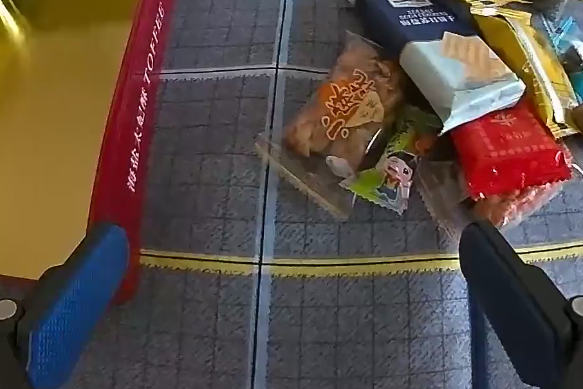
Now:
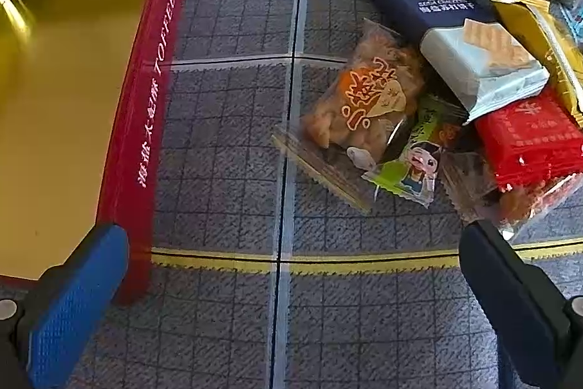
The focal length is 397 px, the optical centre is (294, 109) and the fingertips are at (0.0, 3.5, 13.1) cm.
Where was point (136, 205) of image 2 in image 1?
[126, 209]
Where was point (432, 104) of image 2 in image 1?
[411, 114]
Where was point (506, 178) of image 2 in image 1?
[479, 187]
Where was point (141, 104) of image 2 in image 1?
[131, 112]
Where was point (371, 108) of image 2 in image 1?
[350, 118]
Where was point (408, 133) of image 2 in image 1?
[385, 143]
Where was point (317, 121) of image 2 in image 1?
[298, 131]
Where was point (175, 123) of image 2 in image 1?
[163, 131]
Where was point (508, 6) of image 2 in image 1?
[488, 19]
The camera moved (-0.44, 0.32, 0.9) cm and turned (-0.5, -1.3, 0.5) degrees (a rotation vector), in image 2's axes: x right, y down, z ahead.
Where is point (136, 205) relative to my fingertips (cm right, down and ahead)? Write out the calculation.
In image 1: (126, 209)
Lens distortion: too large to triangulate
Depth by eye ≈ 15.6 cm
Right of the camera ≈ -6.7 cm
Down from the camera ≈ 4.1 cm
From the fingertips = (right, down, depth) − fingertips = (-6.7, 4.1, 15.6) − (0.0, 3.5, 13.1) = (-6.7, 0.6, 2.5) cm
Between the fingers? no
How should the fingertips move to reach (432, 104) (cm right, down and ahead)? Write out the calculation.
In image 1: (411, 114)
Lens distortion: too large to triangulate
Depth by eye ≈ 19.2 cm
Right of the camera ≈ 7.0 cm
Down from the camera ≈ -0.3 cm
From the fingertips = (right, down, depth) − fingertips = (7.0, -0.3, 19.2) − (0.0, 3.5, 13.1) = (7.0, -3.8, 6.1) cm
Between the fingers? no
